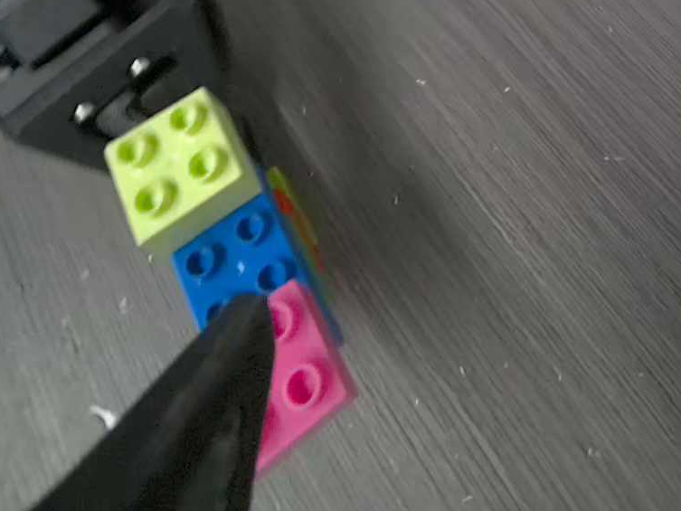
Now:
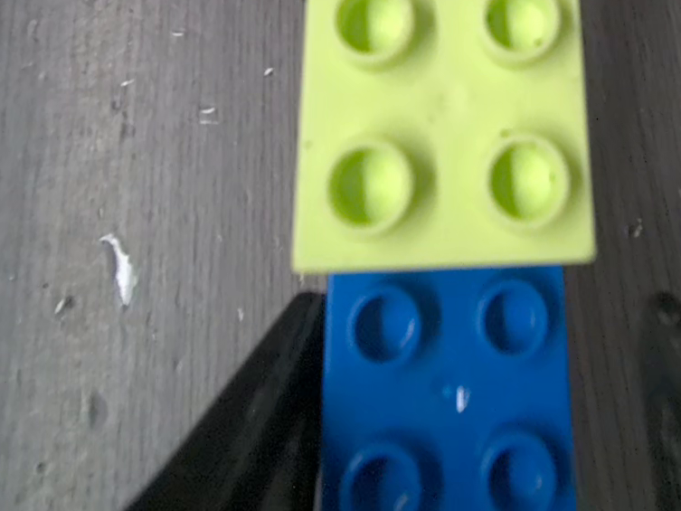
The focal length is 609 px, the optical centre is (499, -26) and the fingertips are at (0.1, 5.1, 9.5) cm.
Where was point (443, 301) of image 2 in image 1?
[221, 240]
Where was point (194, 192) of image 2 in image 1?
[135, 350]
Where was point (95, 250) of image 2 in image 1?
[87, 423]
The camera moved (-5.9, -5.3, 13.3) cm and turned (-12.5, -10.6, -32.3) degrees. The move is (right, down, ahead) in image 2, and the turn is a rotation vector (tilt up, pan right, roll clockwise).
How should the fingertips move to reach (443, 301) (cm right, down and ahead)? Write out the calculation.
In image 1: (221, 240)
Lens distortion: small
Corrected for the turn = (221, 240) rotated by (12.5, 10.6, 32.3) degrees = (299, -49)
Parallax in y = -49 - 301 = -350 px
Pixels from centre = -49 - (-26) = -23 px
Depth = (focal length * move down - pixels from centre * move ahead) / parallax = (609 * (-5.3) - (-23) * 13.3) / (-350) = (-3227.7 - (-305.9)) / (-350) = -2921.8 / (-350) = 8.3 cm
Right of the camera ~ -0.8 cm
Down from the camera ~ 4.2 cm
Offset = (right, down, depth) - fingertips = (-0.8, 4.2, 8.3) - (0.1, 5.1, 9.5) = (-0.9, -0.9, -1.2) cm
Between the fingers? maybe
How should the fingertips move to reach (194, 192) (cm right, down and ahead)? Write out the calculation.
In image 1: (135, 350)
Lens distortion: small, but non-square pixels can throw off triangulation
Depth ~ 15.2 cm
Right of the camera ~ -7.6 cm
Down from the camera ~ 5.1 cm
Offset = (right, down, depth) - fingertips = (-7.6, 5.1, 15.2) - (0.1, 5.1, 9.5) = (-7.7, 0.0, 5.7) cm
Between the fingers? no
